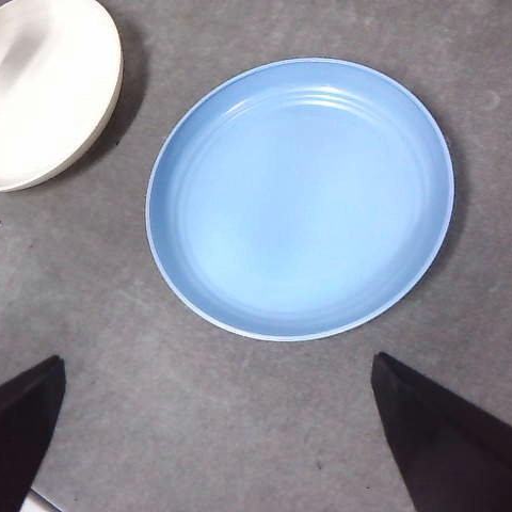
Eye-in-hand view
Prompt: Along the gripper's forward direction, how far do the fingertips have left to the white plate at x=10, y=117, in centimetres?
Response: About 34.7 cm along the axis.

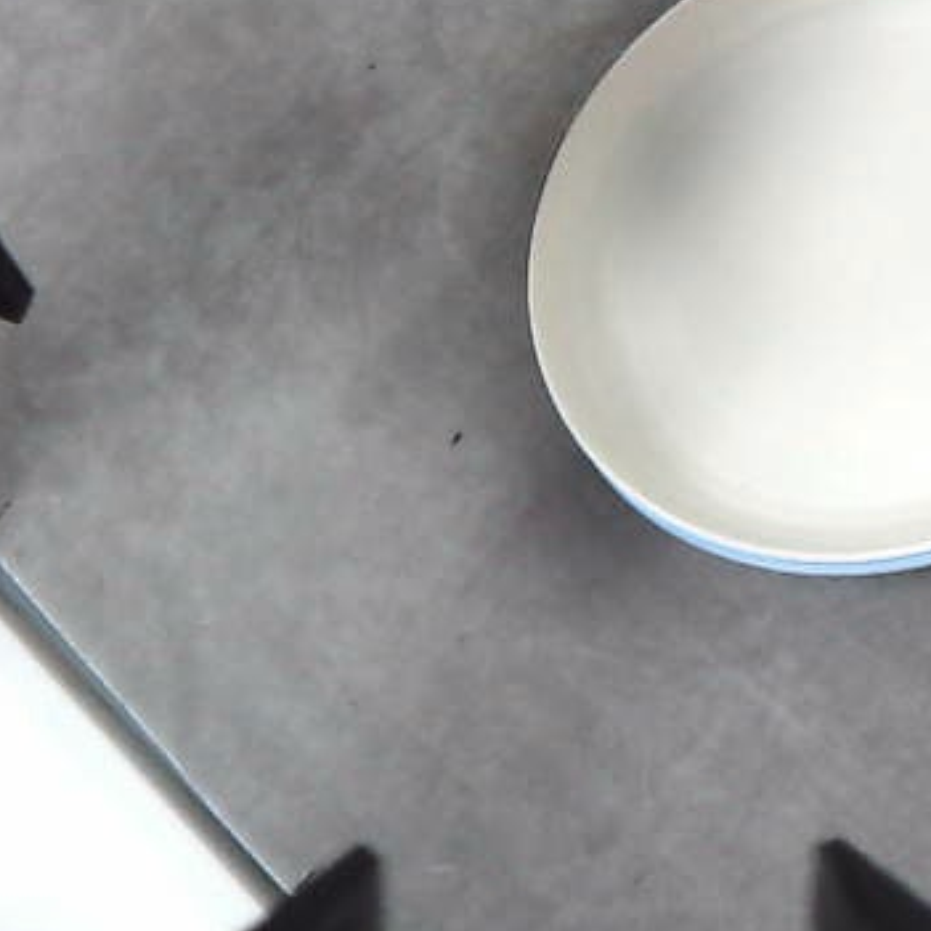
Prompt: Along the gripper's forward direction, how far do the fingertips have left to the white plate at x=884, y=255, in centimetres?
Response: About 27.7 cm along the axis.

